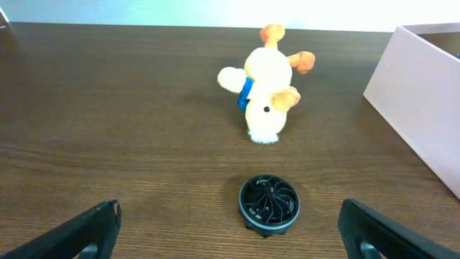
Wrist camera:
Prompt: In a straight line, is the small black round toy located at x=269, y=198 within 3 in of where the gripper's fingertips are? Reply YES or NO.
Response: NO.

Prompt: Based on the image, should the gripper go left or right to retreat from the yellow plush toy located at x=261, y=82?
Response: Left.

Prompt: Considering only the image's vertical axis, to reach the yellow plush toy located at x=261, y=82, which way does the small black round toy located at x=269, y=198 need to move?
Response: Up.

